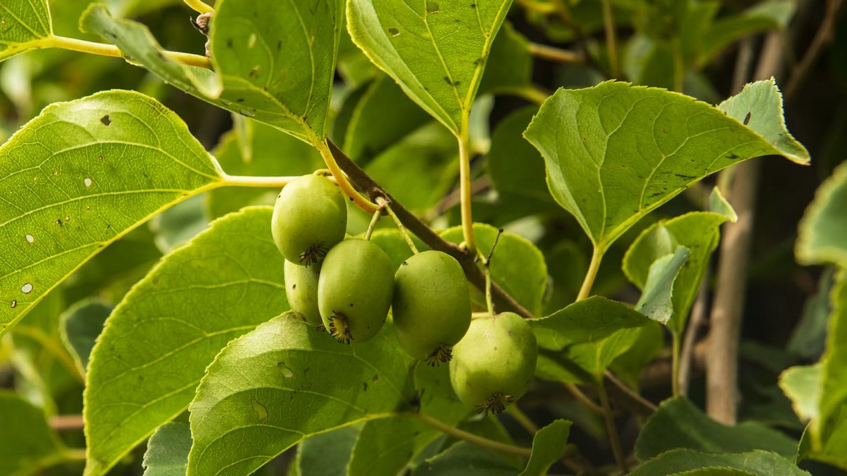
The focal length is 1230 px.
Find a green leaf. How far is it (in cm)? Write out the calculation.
Position in the image: (649, 146)
Edge pixels: (547, 167), (783, 121)
Size in pixels = √((783 - 547)² + (167 - 121)²) = 240 px
Physical size ≈ 6.0 cm
Distance from the camera = focal length × physical size / size in pixels = 1230 × 6.0 / 240 = 30.8 cm
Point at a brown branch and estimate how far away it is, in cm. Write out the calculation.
Position in the image: (736, 270)
Edge pixels: (716, 419), (773, 33)
Size in pixels = √((773 - 716)² + (419 - 33)²) = 390 px
Physical size ≈ 14.4 cm
Distance from the camera = focal length × physical size / size in pixels = 1230 × 14.4 / 390 = 45.4 cm
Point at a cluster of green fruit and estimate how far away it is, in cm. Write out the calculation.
Position in the image: (408, 291)
Edge pixels: (273, 215), (528, 385)
Size in pixels = √((528 - 273)² + (385 - 215)²) = 306 px
Physical size ≈ 7.3 cm
Distance from the camera = focal length × physical size / size in pixels = 1230 × 7.3 / 306 = 29.3 cm
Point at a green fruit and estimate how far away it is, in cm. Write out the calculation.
Position in the image: (430, 306)
Edge pixels: (430, 364), (431, 251)
Size in pixels = √((431 - 430)² + (364 - 251)²) = 113 px
Physical size ≈ 2.7 cm
Distance from the camera = focal length × physical size / size in pixels = 1230 × 2.7 / 113 = 29.4 cm
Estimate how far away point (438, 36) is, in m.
0.31
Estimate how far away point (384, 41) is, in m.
0.31
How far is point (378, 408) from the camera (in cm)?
34.0
